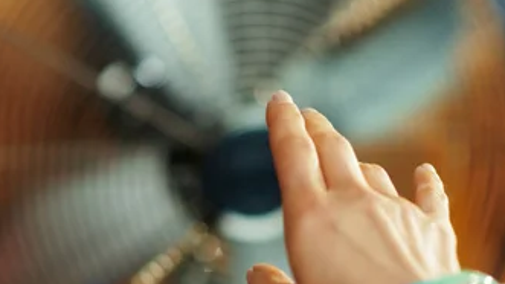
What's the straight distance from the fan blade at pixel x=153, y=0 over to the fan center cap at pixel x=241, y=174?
16.3 cm.
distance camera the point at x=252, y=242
98.6 cm.
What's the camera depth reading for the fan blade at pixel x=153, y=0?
108.8 cm.
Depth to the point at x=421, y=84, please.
106.8 cm.
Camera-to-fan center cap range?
98.5 cm.
